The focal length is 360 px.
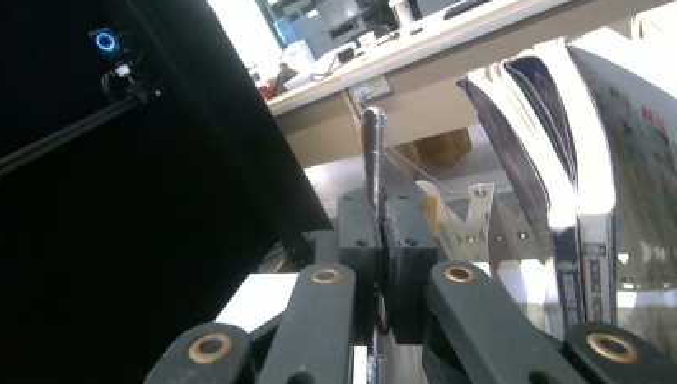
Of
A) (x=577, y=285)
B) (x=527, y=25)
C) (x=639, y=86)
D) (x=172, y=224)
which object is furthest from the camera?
(x=172, y=224)

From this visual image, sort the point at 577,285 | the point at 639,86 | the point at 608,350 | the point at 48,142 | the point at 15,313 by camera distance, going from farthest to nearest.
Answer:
the point at 48,142
the point at 15,313
the point at 639,86
the point at 577,285
the point at 608,350

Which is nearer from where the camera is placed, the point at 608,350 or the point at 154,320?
the point at 608,350

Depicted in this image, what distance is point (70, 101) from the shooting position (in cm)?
116.3

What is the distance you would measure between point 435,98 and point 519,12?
422 mm

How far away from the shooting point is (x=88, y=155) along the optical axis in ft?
3.835

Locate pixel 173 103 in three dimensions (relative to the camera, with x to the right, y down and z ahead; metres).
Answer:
(-0.668, -0.361, 1.453)

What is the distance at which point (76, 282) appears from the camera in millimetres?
1101

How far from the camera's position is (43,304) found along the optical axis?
1.025 metres

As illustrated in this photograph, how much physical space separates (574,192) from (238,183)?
164.6 cm

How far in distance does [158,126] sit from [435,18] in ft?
4.201

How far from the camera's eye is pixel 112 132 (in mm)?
1242

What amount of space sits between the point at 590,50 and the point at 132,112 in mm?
1441

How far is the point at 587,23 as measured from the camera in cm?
115.8

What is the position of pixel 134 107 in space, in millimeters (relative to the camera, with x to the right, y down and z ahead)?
(-749, -308, 1312)

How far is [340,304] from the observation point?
0.063 metres

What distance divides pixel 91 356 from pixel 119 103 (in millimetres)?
837

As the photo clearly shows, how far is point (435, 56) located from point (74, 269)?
145.0 centimetres

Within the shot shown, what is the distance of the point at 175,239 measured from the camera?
1.404 meters

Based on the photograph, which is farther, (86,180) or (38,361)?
(86,180)

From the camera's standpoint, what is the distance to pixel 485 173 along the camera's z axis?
1774 millimetres

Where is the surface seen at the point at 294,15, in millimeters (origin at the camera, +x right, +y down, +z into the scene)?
(-593, -2349, 4775)
